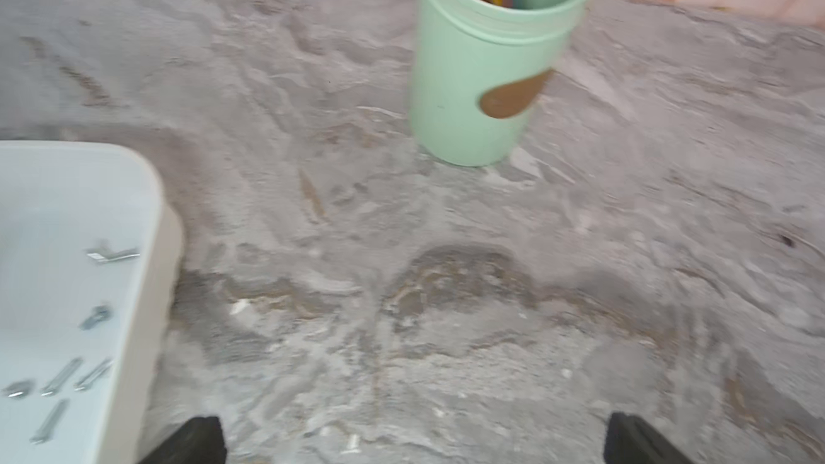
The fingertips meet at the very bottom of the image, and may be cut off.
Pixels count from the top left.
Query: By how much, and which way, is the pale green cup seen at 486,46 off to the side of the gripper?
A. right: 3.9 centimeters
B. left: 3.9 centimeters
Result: A.
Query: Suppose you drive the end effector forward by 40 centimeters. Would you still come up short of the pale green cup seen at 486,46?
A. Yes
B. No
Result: B.
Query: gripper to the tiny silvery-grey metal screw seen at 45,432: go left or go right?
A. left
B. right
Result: A.
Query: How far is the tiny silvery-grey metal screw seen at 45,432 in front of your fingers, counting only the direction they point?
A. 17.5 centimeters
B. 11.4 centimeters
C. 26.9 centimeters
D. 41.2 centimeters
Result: B.
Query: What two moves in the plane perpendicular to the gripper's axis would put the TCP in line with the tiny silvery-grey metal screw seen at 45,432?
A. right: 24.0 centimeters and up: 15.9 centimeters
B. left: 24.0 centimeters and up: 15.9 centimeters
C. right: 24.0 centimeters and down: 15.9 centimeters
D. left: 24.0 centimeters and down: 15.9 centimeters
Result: D.
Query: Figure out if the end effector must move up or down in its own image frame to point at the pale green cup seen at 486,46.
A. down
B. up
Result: B.
